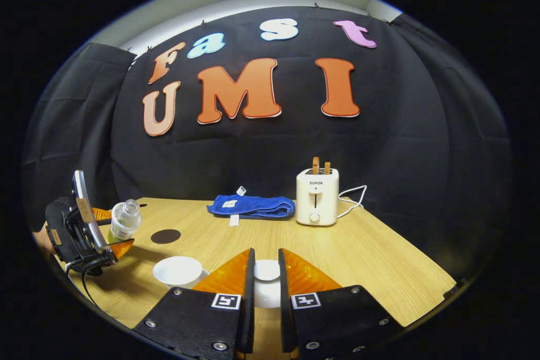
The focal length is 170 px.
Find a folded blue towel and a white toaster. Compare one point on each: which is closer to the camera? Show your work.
Folded blue towel: at (251, 205), depth: about 58.1 cm
White toaster: at (316, 196), depth: about 41.7 cm
Depths: 41.7 < 58.1
Closer to the camera: white toaster
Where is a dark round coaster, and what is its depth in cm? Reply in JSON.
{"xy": [166, 236], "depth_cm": 39.4}
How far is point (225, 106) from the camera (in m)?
0.610
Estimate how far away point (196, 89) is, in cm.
61.7
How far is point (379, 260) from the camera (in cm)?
22.7
